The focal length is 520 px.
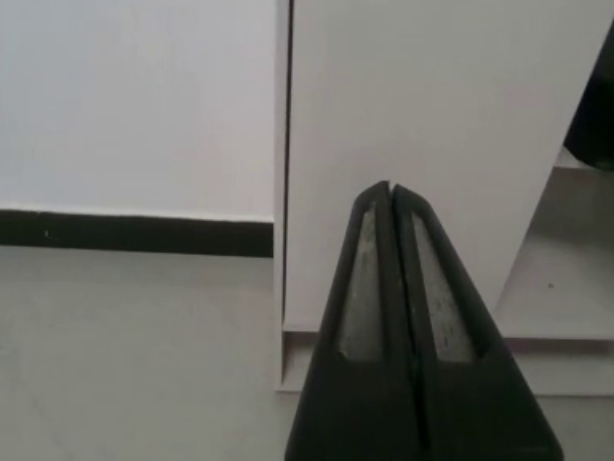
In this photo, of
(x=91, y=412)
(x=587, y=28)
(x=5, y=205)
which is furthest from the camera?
(x=5, y=205)

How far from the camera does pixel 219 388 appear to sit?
80.6 cm

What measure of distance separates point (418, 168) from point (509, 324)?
321 millimetres

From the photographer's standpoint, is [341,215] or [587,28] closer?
[587,28]

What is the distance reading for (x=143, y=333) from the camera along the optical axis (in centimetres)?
86.9

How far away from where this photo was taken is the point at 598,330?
716mm

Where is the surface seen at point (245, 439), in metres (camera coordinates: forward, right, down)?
(0.750, -0.087, 0.296)

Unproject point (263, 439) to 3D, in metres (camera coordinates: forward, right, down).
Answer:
(0.750, -0.062, 0.296)

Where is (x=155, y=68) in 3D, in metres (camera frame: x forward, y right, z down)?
(0.787, -0.223, -0.241)

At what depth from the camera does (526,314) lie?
0.735 metres

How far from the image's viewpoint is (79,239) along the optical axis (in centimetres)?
97.3

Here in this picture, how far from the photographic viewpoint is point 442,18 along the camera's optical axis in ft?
1.409

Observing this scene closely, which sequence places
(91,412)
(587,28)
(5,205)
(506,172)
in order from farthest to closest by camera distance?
(5,205)
(91,412)
(506,172)
(587,28)

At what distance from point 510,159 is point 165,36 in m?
0.517

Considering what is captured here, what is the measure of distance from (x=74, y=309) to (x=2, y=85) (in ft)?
1.202

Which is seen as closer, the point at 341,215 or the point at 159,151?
the point at 341,215

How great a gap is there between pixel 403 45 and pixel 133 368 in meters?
0.636

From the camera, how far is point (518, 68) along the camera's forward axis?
0.456 m

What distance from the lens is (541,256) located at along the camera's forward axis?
0.816 m

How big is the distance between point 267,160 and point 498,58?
1.616 feet

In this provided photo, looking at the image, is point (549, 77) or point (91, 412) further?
point (91, 412)

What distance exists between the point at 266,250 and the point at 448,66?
1.947 feet

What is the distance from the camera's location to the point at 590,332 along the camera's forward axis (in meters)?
0.714
